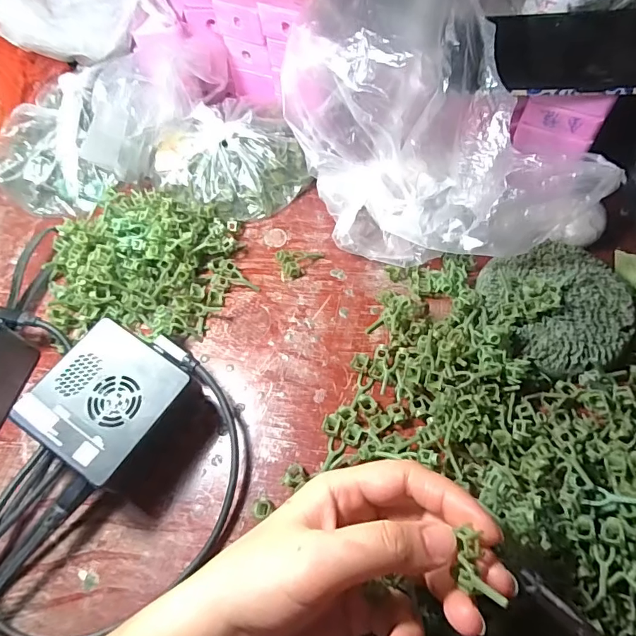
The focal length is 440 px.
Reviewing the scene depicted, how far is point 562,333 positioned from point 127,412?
0.28 m

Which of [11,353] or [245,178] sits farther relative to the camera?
[245,178]

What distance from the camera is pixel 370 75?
26.9 cm

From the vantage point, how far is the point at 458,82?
0.27 meters

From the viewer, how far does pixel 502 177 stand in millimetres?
285

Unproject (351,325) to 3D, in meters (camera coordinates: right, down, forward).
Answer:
(0.026, 0.004, 0.334)

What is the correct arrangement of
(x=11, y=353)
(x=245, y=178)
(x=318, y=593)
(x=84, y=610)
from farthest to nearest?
1. (x=245, y=178)
2. (x=11, y=353)
3. (x=84, y=610)
4. (x=318, y=593)

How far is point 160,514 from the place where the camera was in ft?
0.93

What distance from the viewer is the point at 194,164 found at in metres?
0.38

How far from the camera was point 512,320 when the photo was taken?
0.29 metres

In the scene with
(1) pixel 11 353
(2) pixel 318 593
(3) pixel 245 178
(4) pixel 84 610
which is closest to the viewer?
(2) pixel 318 593

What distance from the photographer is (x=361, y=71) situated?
0.27 metres

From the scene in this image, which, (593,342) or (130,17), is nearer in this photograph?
(593,342)

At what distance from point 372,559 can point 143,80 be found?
14.41 inches

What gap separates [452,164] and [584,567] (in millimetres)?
257

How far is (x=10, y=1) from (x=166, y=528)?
411mm

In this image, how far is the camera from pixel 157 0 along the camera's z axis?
15.55 inches

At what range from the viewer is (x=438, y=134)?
293mm

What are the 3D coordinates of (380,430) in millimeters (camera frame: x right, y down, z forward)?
(41, 72, 290)

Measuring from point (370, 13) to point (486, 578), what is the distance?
308mm

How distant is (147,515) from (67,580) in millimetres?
52

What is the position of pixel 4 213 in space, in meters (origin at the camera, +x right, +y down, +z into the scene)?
(-0.291, -0.099, 0.417)
